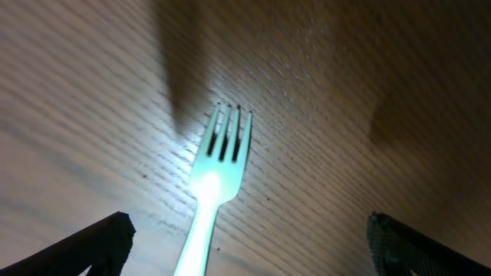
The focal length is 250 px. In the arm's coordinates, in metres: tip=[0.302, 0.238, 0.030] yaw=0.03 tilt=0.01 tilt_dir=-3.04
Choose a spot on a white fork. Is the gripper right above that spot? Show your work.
White fork: pixel (217, 172)
Going straight down, the gripper lands at: (246, 176)
Offset right in the image: about -0.014 m
Offset up in the image: about 0.003 m
Image right, in the arm's axes = (cos(yaw), sin(yaw)) = (cos(0.03), sin(0.03)) = (1.000, 0.030)
Image up, in the arm's axes = (-sin(yaw), cos(yaw)) = (-0.030, 1.000)
Move = offset right * image right + offset up * image up = -0.014 * (1.000, 0.030) + 0.003 * (-0.030, 1.000) = (-0.014, 0.003) m
Goal = tip + move = (0.302, 0.238) + (-0.014, 0.003) = (0.288, 0.241) m
Distance to move = sqrt((-0.014)^2 + 0.003^2) = 0.014 m
Lined up (within 0.02 m)? 0.014 < 0.02, so yes
